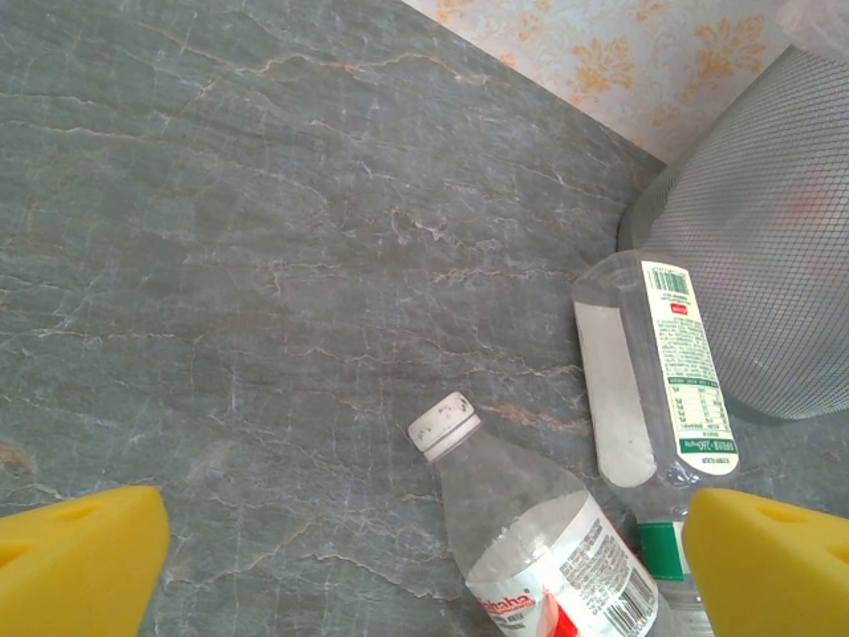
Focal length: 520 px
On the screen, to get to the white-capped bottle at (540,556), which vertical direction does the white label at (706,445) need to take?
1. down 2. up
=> 1
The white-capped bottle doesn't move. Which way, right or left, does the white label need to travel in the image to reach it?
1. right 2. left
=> 2
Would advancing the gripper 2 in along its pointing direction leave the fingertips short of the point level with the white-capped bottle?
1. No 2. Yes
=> 2
